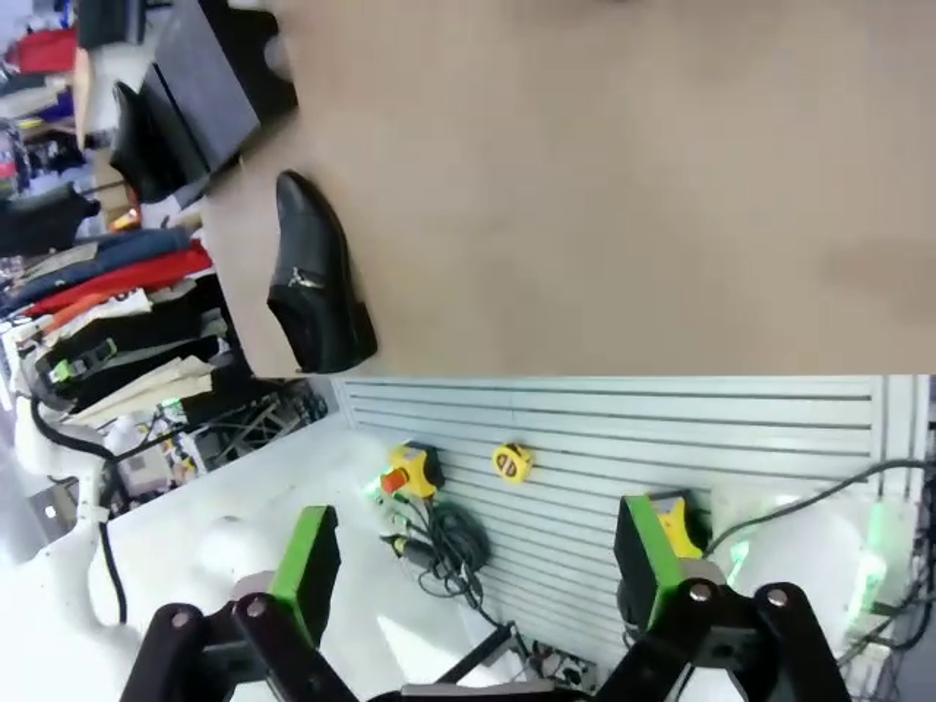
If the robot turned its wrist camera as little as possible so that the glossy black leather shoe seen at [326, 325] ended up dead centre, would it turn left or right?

left

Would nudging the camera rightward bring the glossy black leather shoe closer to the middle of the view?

no

